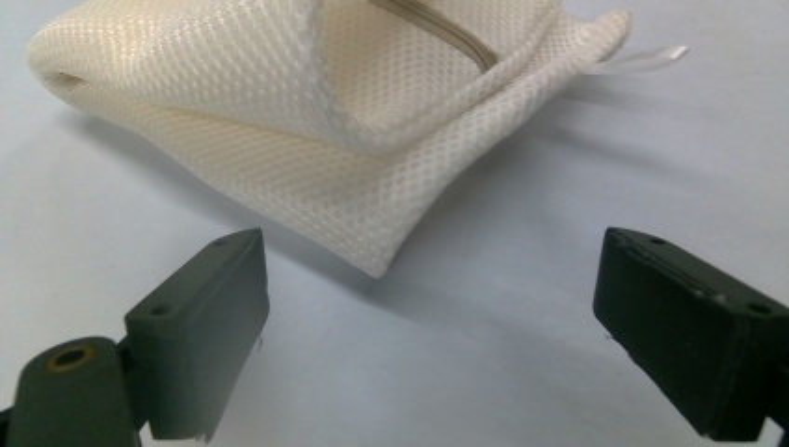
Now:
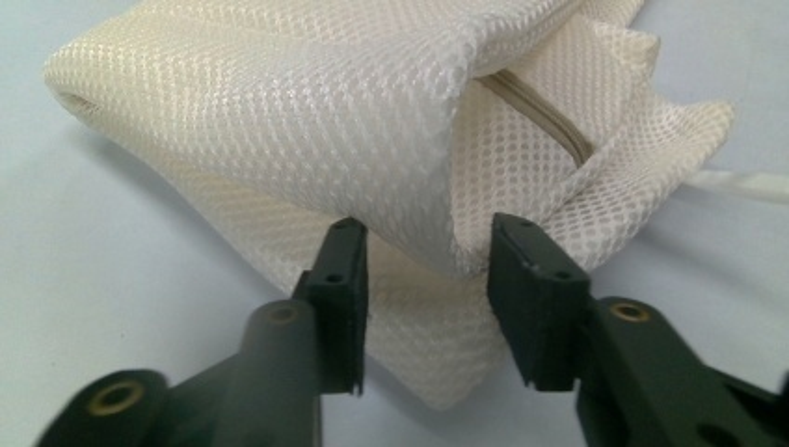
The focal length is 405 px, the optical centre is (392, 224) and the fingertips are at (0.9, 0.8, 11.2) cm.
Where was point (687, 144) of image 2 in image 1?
[588, 46]
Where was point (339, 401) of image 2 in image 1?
[300, 294]
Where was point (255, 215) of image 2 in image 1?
[214, 144]
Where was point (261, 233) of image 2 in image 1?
[219, 158]
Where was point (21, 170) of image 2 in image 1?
[17, 151]
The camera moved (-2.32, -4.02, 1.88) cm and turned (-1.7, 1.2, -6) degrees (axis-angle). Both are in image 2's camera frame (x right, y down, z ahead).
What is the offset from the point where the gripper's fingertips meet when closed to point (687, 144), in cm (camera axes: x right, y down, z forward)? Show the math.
Same point in image 1: (588, 46)
Lens distortion: small
Corrected for the turn = (588, 46) rotated by (1.7, -1.2, 6) degrees = (598, 55)
Shift in x = 598 - 687 = -89 px
Pixels from centre = 598 - 392 = 206 px
Depth = (focal length · move right - pixels from centre · move ahead) / shift = (405 · (-2.32) - 206 · 1.88) / (-89) = (-939.6 - 387.28) / (-89) = -1326.88 / (-89) = 14.9 cm
Right of the camera ≈ 11.0 cm
Down from the camera ≈ -3.0 cm
Offset = (right, down, depth) - fingertips = (11.0, -3.0, 14.9) - (0.9, 0.8, 11.2) = (10.1, -3.8, 3.7) cm
Between the fingers? no
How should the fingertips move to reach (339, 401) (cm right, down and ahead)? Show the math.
Same point in image 1: (300, 294)
Lens distortion: small
Corrected for the turn = (300, 294) rotated by (1.7, -1.2, 6) degrees = (285, 272)
Shift in y = 272 - 401 = -129 px
Pixels from centre = 272 - 224 = 48 px
Depth = (focal length · move down - pixels from centre · move ahead) / shift = (405 · (-4.02) - 48 · 1.88) / (-129) = (-1628.1 - 90.24) / (-129) = -1718.34 / (-129) = 13.3 cm
Right of the camera = (x - centre x) · depth / focal length = (339 - 392) · 13.3 / 405 = -1.7 cm
Down from the camera = (y - centre y) · depth / focal length = (401 - 224) · 13.3 / 405 = 5.8 cm
Offset = (right, down, depth) - fingertips = (-1.7, 5.8, 13.3) - (0.9, 0.8, 11.2) = (-2.6, 5.0, 2.1) cm
Between the fingers? no
